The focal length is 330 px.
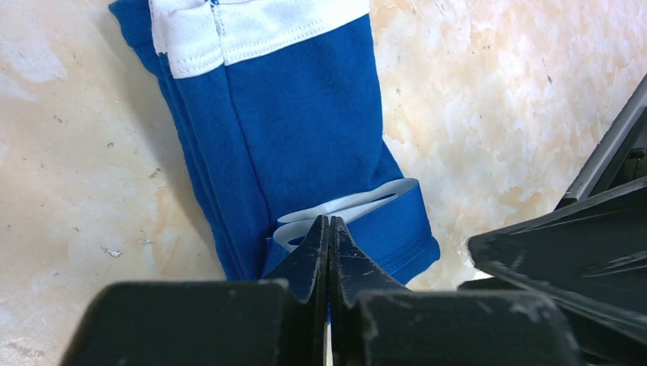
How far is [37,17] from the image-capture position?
11.3 centimetres

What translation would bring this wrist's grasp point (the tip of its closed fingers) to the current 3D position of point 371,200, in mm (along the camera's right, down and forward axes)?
(20, -11, 7)

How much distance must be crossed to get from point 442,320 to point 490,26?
254 millimetres

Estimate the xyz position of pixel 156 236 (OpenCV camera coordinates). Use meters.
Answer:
(-0.068, 0.021, 0.129)

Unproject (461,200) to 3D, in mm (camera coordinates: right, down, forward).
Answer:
(85, 11, 211)

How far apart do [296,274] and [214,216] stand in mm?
66

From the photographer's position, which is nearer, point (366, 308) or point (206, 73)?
point (366, 308)

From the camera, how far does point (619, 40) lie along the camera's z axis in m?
0.322

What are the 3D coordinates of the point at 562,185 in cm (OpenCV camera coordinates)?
(19.3, 0.2, 27.0)

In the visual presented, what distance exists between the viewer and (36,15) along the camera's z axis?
11.3cm

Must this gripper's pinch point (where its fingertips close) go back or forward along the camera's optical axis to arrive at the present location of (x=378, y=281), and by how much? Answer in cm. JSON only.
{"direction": "back", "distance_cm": 7.0}

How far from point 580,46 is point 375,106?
0.252 meters

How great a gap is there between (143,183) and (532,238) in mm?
151

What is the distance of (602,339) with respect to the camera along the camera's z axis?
0.135 m

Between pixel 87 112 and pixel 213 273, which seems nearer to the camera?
pixel 87 112

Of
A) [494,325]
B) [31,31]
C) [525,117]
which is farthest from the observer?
[525,117]

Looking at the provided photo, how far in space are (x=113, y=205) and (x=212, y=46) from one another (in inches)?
2.73

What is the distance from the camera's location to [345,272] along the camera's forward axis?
0.276 ft

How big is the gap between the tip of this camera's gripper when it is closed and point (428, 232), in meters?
0.053

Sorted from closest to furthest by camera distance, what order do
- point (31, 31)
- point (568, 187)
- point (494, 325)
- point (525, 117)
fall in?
1. point (494, 325)
2. point (31, 31)
3. point (525, 117)
4. point (568, 187)

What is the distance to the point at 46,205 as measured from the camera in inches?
4.45

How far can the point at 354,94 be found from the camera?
15.0 centimetres

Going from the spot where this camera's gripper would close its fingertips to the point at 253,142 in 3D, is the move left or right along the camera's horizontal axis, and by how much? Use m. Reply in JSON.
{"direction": "left", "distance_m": 0.030}

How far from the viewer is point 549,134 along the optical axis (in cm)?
26.1

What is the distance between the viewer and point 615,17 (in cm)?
31.8

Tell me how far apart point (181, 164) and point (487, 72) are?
205 mm
